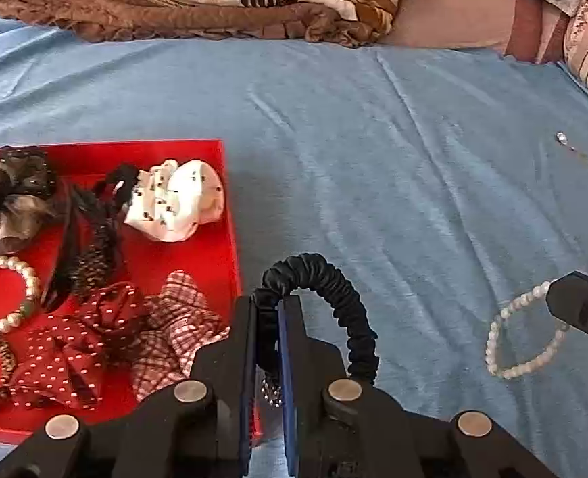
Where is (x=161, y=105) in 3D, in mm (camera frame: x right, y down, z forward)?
(-139, -140, 405)

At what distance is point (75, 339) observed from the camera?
0.633 feet

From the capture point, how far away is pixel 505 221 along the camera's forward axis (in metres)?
0.370

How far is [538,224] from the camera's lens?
37.1 centimetres

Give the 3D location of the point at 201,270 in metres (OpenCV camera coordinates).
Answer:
(-0.064, 0.022, 0.285)

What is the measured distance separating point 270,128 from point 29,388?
0.319m

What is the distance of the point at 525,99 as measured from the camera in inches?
21.22

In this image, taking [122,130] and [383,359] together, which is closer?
[383,359]

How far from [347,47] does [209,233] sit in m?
0.398

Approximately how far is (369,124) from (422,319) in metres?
0.232

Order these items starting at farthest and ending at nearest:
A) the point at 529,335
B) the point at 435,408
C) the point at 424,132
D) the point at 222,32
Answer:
the point at 222,32 → the point at 424,132 → the point at 529,335 → the point at 435,408

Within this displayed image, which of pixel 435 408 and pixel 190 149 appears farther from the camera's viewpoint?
pixel 190 149

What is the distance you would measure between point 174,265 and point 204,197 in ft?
0.175

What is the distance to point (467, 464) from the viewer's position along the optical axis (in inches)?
2.36

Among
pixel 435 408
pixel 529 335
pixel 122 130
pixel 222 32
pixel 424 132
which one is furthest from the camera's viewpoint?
pixel 222 32

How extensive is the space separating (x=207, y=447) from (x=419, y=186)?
1.155 feet

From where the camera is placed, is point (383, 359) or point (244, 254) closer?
point (383, 359)

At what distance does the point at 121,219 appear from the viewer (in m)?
0.264

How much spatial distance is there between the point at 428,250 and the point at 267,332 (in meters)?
0.250

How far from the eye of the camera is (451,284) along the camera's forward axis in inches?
12.41

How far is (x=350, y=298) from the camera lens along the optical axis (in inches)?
5.29

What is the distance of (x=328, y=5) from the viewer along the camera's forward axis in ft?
1.733

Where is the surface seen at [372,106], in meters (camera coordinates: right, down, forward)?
(0.091, -0.150, 0.455)
